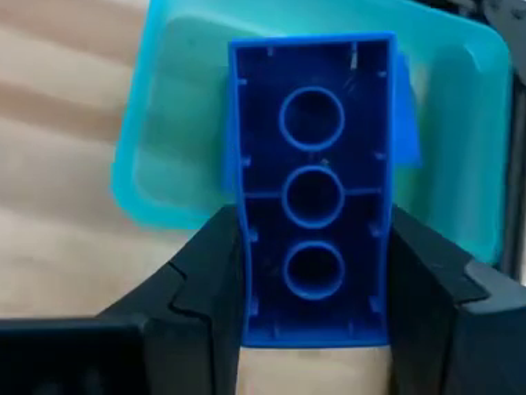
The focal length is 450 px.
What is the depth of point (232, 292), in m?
0.075
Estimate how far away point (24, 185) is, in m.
0.224
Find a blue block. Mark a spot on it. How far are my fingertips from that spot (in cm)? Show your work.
Where the fingertips would meet: at (305, 224), depth ≈ 10.9 cm
Blue block: at (316, 102), depth ≈ 8.8 cm
Ahead = object depth - fingertip depth = 8.8 - 10.9 = -2.1 cm
Right of the fingertips ≈ 0.0 cm
Down from the fingertips ≈ -2.7 cm
Straight-line distance = √(ahead² + right² + down²) = √((-2.1)² + 0.0² + (-2.7)²) = 3.4 cm
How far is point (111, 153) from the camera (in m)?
0.239
